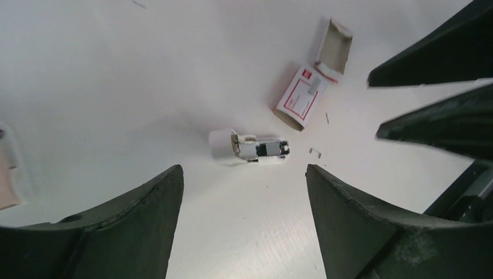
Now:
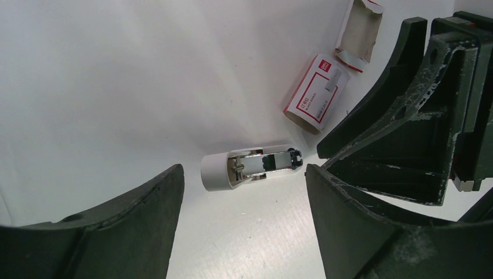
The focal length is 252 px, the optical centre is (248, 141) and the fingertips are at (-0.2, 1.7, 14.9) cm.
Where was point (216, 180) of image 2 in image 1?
[223, 150]
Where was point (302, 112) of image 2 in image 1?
[289, 110]
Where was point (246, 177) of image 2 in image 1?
[242, 159]
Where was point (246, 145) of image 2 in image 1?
[241, 133]
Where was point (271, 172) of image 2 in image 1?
[263, 159]
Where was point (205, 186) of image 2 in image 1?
[213, 156]
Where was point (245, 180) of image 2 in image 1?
[242, 160]
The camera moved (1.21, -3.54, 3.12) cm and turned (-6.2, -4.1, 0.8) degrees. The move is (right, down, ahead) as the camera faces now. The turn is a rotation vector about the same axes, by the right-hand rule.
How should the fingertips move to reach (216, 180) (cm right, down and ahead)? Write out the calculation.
Same point in image 1: (223, 150)
Lens distortion: small
Without the rotation = (223, 150) rotated by (6.2, 4.1, -0.8) degrees = (241, 123)
Disparity in y = 123 - 180 = -57 px
Pixels from centre = 123 - 141 = -18 px
Depth = (focal length * move down - pixels from centre * move ahead) / disparity = (252 * (-3.54) - (-18) * 3.12) / (-57) = (-892.08 - (-56.16)) / (-57) = -835.92 / (-57) = 14.7 cm
Right of the camera = (x - centre x) * depth / focal length = (216 - 248) * 14.7 / 252 = -1.9 cm
Down from the camera = (y - centre y) * depth / focal length = (180 - 141) * 14.7 / 252 = 2.3 cm
Offset = (right, down, depth) - fingertips = (-1.9, 2.3, 14.7) - (-0.2, 1.7, 14.9) = (-1.7, 0.6, -0.2) cm
Between the fingers? yes
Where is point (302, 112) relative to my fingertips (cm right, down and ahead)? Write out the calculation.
Same point in image 1: (289, 110)
Lens distortion: small
Without the rotation = (289, 110) rotated by (6.2, 4.1, -0.8) degrees = (308, 80)
Disparity in y = 80 - 112 = -32 px
Pixels from centre = 80 - 141 = -61 px
Depth = (focal length * move down - pixels from centre * move ahead) / disparity = (252 * (-3.54) - (-61) * 3.12) / (-32) = (-892.08 - (-190.32)) / (-32) = -701.76 / (-32) = 21.9 cm
Right of the camera = (x - centre x) * depth / focal length = (302 - 248) * 21.9 / 252 = 4.7 cm
Down from the camera = (y - centre y) * depth / focal length = (112 - 141) * 21.9 / 252 = -2.5 cm
Offset = (right, down, depth) - fingertips = (4.7, -2.5, 21.9) - (-0.2, 1.7, 14.9) = (4.9, -4.2, 7.0) cm
Between the fingers? no
